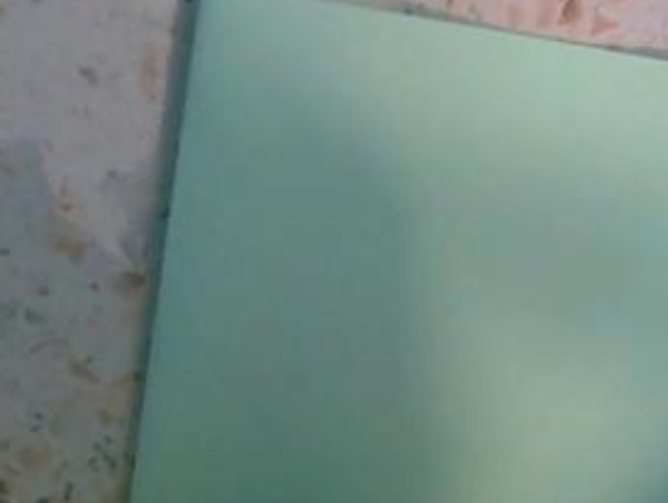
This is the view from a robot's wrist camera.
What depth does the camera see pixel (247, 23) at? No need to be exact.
About 0.07 meters.
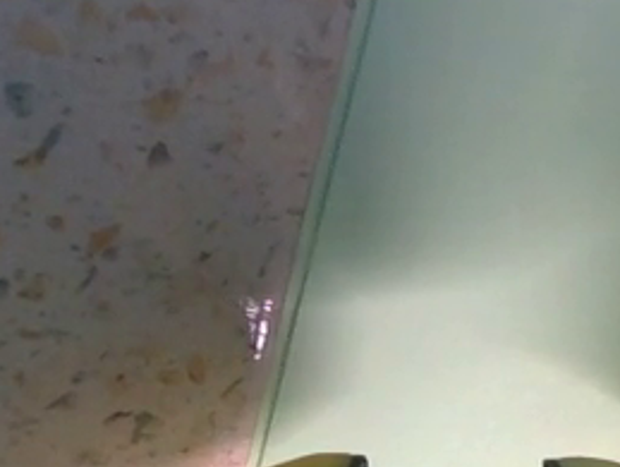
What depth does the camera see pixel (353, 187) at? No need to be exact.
About 0.09 meters.
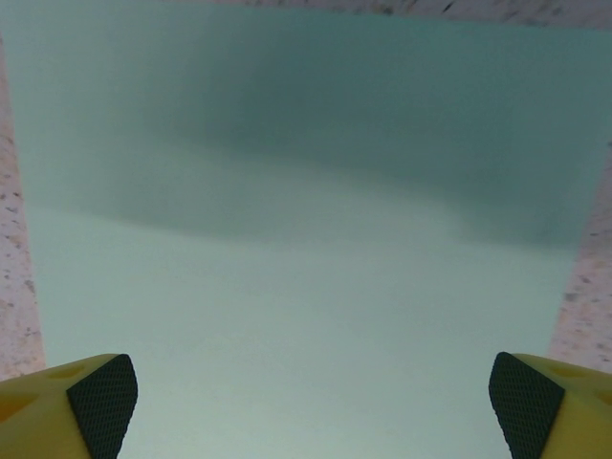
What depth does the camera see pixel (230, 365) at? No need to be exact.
About 0.14 meters.
